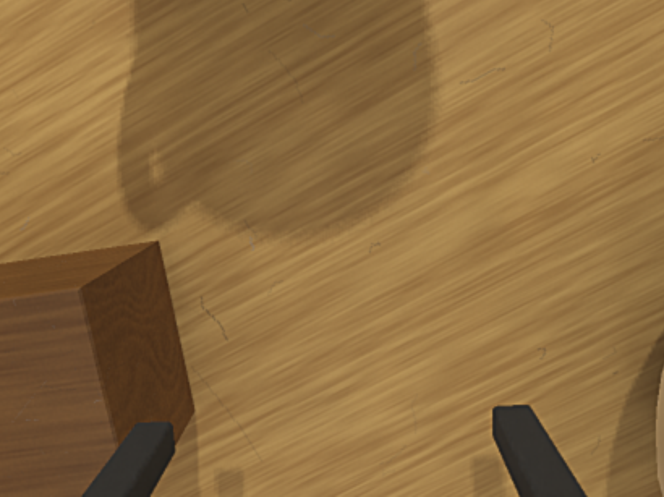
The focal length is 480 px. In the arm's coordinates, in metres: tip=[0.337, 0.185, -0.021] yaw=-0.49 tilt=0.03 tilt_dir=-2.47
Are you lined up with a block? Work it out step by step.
Block: pixel (52, 369)
Spot straight below the gripper: (341, 330)
Error right in the picture: about -0.068 m
Error up in the picture: about 0.013 m, after correcting for the viewing angle (in raw pixels, the point is below the landing spot)
Picture right, in the arm's axes = (cos(yaw), sin(yaw)) = (cos(-0.49), sin(-0.49)) = (0.882, -0.471)
Picture up, in the arm's axes = (-sin(yaw), cos(yaw)) = (0.471, 0.882)
Move = error right * picture right + error up * picture up = -0.068 * (0.882, -0.471) + 0.013 * (0.471, 0.882) = (-0.054, 0.043) m
Goal = tip + move = (0.337, 0.185) + (-0.054, 0.043) = (0.283, 0.228) m
Distance to move = sqrt((-0.054)^2 + 0.043^2) = 0.069 m
Lined up (within 0.02 m)? 0.069 >= 0.02, so no
